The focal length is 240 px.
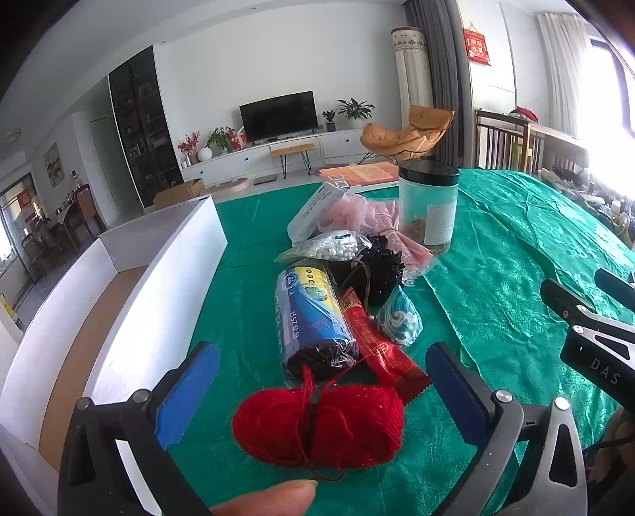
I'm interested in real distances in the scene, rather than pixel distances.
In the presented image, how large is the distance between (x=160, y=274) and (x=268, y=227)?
0.261 metres

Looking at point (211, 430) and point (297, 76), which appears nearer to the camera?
point (211, 430)

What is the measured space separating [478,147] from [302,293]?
2655mm

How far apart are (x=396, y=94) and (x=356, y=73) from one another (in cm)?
55.7

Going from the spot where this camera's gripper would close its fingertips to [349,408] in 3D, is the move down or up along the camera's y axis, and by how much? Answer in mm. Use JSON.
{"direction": "down", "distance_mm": 45}

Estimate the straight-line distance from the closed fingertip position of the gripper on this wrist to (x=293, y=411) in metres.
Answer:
0.055

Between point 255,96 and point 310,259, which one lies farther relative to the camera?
point 255,96

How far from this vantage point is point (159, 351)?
19.2 centimetres

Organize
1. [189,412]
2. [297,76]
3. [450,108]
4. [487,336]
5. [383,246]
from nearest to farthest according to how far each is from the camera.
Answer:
1. [189,412]
2. [487,336]
3. [383,246]
4. [450,108]
5. [297,76]

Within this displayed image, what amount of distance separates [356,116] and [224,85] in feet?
5.430

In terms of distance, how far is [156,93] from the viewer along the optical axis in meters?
1.897

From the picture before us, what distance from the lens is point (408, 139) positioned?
64.95 inches

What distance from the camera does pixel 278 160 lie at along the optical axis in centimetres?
262.4

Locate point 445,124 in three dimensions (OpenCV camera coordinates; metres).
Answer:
(1.122, -1.341, 1.699)

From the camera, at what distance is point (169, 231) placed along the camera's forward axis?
0.387 metres

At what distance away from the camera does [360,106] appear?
2.378m

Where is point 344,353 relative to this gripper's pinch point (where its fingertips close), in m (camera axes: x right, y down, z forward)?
(0.017, 0.025, 0.044)

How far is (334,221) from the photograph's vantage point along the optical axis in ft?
1.104

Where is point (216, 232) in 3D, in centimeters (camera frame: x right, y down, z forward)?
(-17.9, -6.9, 38.8)

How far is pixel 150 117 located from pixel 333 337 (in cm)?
355.4

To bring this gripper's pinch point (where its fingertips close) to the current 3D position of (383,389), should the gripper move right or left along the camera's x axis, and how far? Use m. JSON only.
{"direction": "right", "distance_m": 0.041}

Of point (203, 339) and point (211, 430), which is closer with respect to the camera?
point (211, 430)

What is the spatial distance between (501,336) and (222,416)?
28.7cm

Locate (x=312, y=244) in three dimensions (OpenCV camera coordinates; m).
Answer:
(-0.008, -0.029, 0.245)

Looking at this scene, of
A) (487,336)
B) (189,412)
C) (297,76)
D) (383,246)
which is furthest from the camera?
(297,76)

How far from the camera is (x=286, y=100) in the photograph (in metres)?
2.333

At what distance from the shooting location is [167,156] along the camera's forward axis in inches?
97.07
